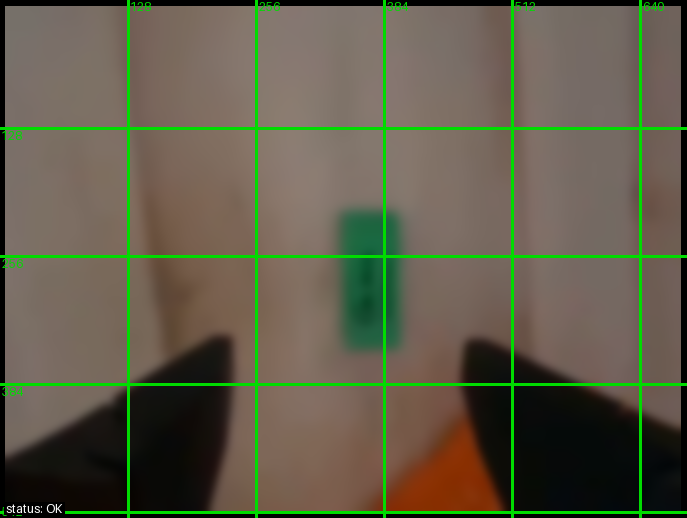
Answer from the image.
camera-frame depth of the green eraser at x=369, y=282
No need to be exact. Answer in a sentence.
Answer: I'd say 20 centimetres.
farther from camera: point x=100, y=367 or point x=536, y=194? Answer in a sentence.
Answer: Point x=536, y=194 is further away.
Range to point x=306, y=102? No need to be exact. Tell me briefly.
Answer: Around 19 centimetres.
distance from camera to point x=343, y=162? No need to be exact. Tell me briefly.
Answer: Roughly 19 centimetres.
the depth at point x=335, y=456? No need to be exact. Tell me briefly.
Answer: 20 centimetres, roughly.
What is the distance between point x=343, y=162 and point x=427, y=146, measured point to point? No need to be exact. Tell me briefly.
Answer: Straight line: 3 centimetres.
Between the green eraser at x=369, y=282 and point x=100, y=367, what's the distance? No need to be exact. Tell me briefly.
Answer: Approximately 10 centimetres.
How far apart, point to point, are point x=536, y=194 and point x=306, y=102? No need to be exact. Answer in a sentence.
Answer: I get 9 centimetres.
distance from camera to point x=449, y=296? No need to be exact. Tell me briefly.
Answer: Looks like 21 centimetres.
